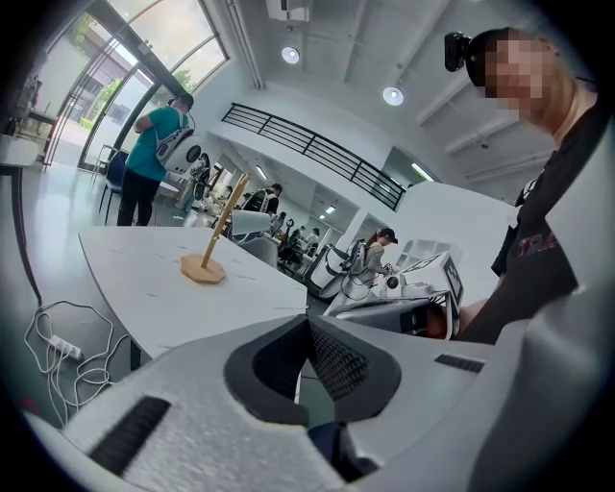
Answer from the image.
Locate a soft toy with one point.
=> not found
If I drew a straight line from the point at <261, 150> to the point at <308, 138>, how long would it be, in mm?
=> 1358 millimeters
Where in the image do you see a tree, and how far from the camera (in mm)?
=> <202, 270>, 401 millimeters
